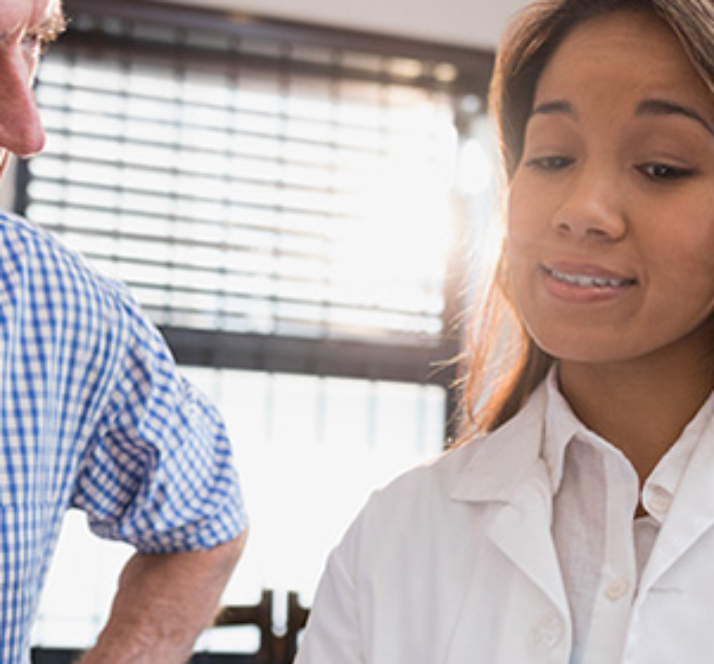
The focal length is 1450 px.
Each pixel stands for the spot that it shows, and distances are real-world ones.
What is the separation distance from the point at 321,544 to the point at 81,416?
1.96 m

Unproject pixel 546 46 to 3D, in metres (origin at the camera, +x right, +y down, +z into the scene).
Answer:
(0.15, -0.22, 1.20)

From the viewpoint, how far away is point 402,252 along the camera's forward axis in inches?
128

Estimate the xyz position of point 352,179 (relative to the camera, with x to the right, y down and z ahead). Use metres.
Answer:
(-0.01, -0.33, 3.23)

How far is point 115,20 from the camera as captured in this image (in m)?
3.01

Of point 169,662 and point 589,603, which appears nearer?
point 589,603

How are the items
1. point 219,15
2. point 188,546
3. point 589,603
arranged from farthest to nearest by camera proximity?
point 219,15 → point 188,546 → point 589,603

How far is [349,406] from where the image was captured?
10.5 ft

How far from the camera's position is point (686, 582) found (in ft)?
3.39

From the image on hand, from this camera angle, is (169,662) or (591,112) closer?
(591,112)

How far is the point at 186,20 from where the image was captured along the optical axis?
3.05 metres

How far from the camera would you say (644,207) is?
1.08 metres

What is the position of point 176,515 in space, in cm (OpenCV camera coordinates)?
(-17, 17, 135)

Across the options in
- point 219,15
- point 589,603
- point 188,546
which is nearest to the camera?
point 589,603

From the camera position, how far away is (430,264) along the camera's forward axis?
10.8 feet

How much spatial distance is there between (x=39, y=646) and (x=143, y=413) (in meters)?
1.74

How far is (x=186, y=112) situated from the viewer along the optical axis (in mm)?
3118

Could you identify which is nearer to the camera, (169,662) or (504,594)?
(504,594)

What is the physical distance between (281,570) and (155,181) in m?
0.87

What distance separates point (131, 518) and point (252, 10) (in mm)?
1963

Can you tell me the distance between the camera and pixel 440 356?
126 inches

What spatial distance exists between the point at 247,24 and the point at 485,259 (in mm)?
1901

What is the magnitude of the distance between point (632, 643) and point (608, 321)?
0.23 metres
